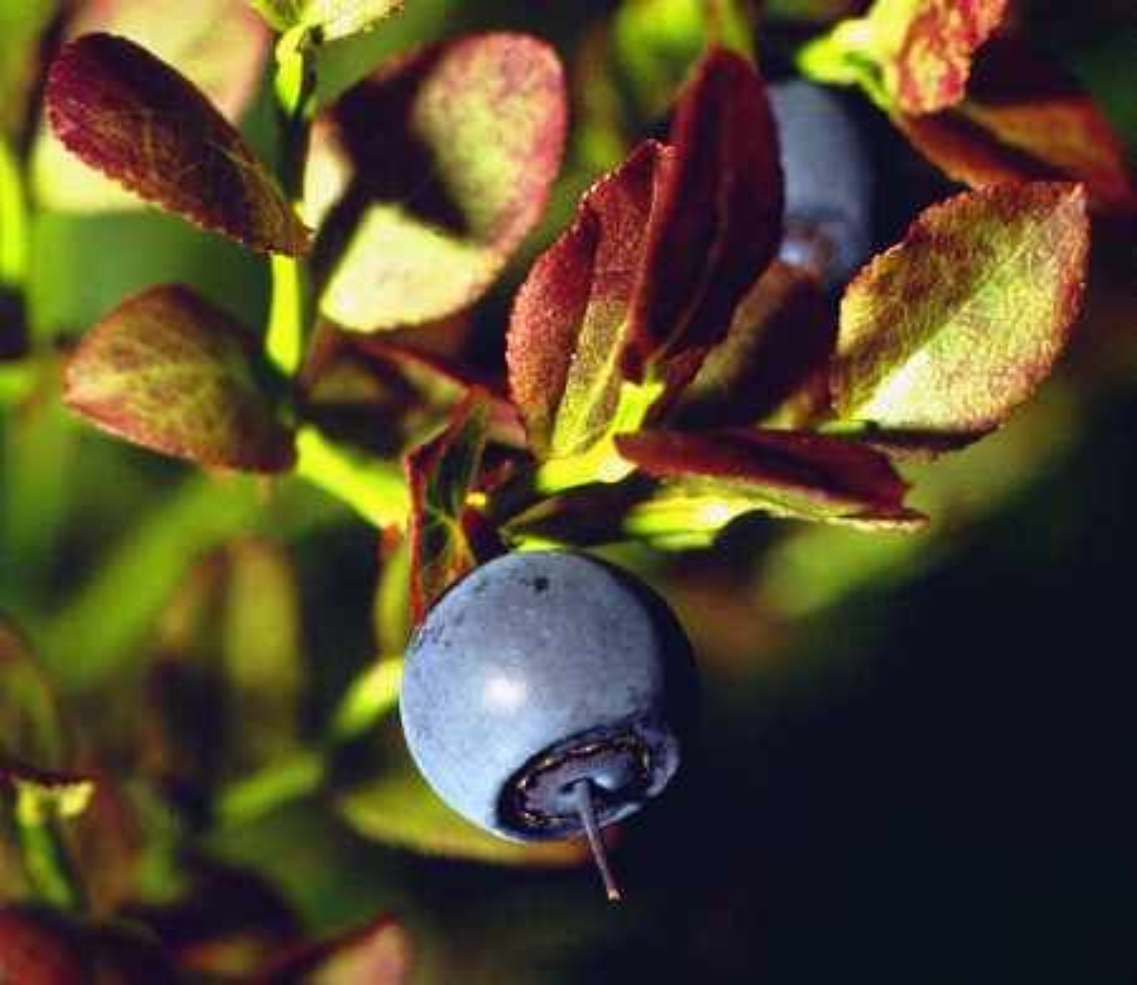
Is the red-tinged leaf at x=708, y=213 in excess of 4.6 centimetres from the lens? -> yes
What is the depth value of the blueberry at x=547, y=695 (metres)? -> 0.077 metres
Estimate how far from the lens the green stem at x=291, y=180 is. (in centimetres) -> 8.2 centimetres
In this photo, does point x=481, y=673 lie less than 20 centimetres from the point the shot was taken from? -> yes
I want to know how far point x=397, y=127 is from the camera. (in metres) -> 0.088 metres
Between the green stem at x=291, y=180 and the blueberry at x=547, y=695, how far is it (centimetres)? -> 1.7 centimetres
